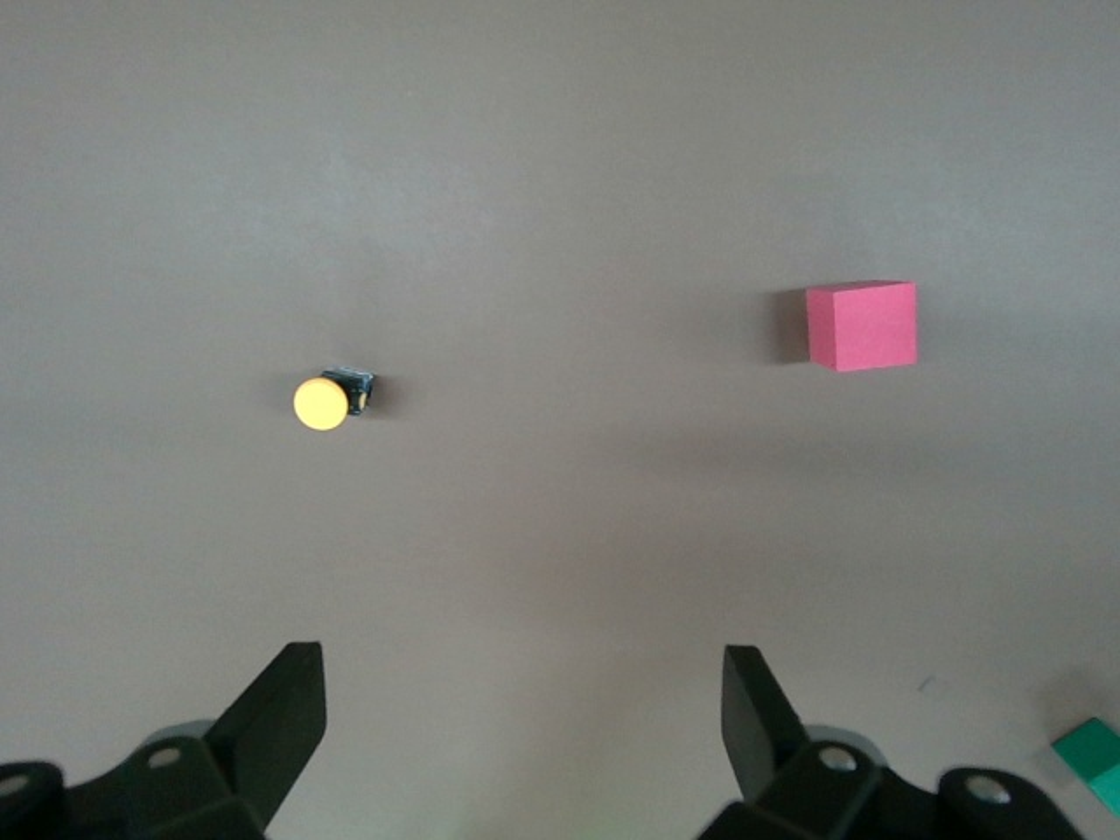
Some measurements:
[request] If your gaze crosses the photo side to side and lands on the red cube located at column 861, row 322 later than the green cube located at column 1091, row 748, which edge is it heading toward, left or right?
[reply] left
[request] In a left-to-right scan of the image, is the green cube located at column 1091, row 748 met before or after the midpoint?
[reply] after
[request] In a top-to-bottom list of what's in the photo, would the red cube located at column 861, row 322 be placed ahead of the green cube located at column 1091, row 748?
[reply] yes
